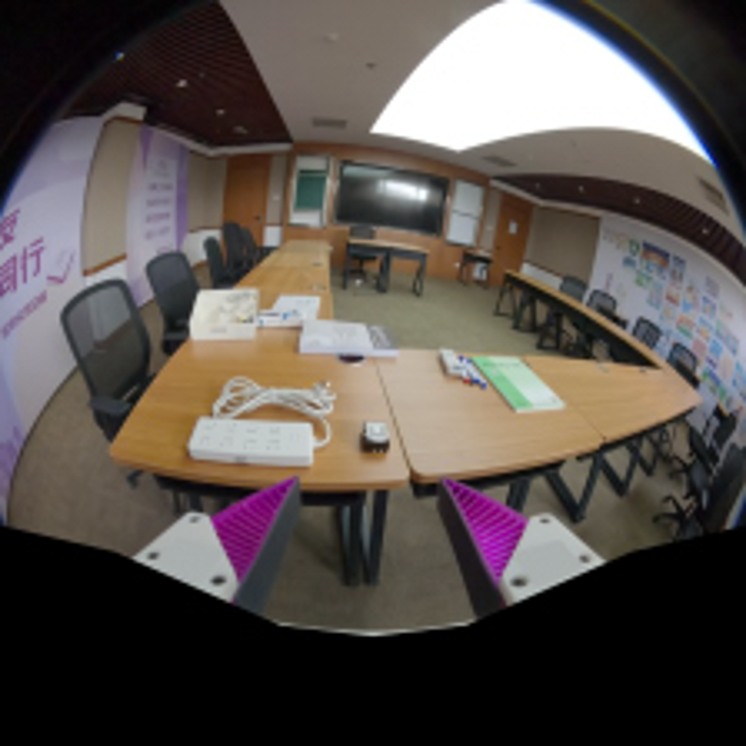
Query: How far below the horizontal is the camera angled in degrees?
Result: 30
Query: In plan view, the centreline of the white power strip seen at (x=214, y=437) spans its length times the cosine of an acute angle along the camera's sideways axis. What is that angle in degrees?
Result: 9
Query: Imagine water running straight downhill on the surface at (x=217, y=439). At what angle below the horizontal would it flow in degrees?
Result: 0
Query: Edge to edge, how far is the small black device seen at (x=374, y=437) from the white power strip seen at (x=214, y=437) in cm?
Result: 9.0
